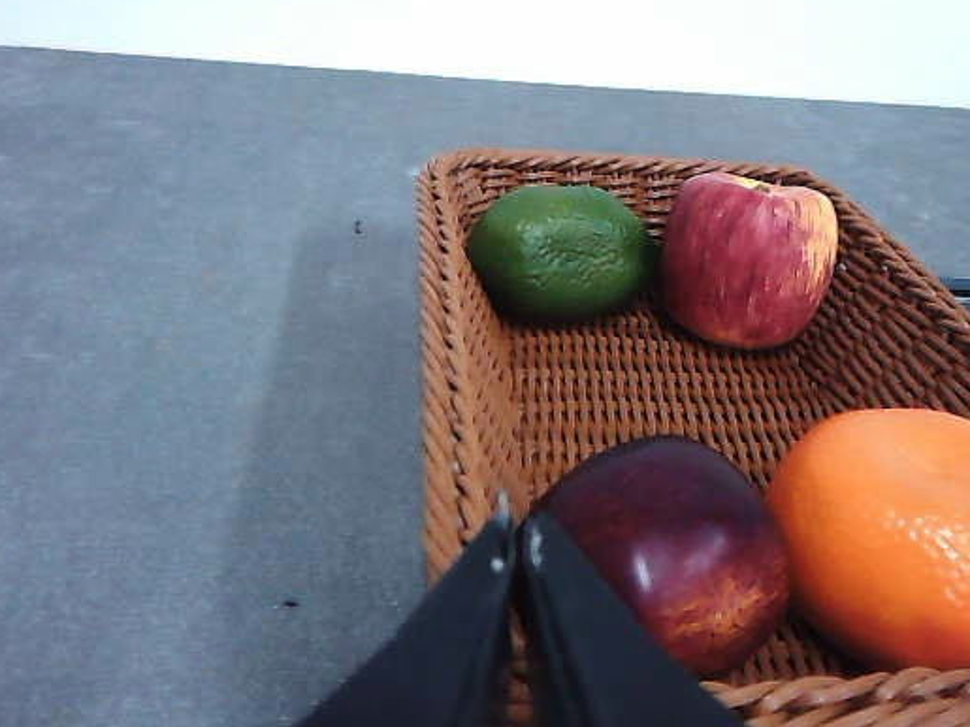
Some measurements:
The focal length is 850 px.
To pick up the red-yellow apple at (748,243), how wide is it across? The physical width of the red-yellow apple at (748,243) comes out to 0.066 m.
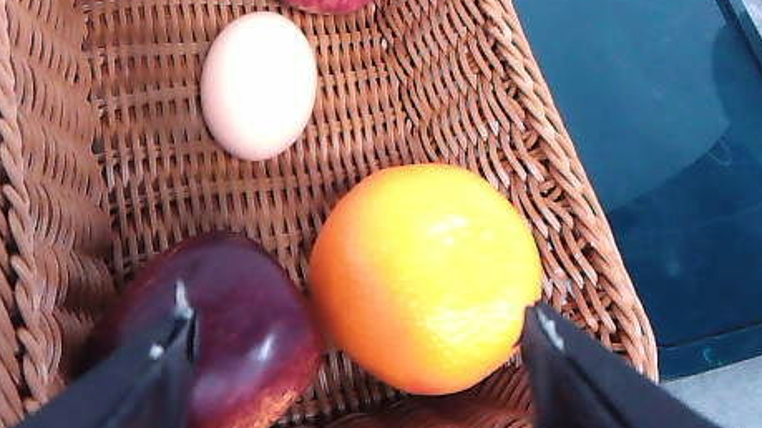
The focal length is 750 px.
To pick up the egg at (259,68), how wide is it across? The physical width of the egg at (259,68) comes out to 0.042 m.
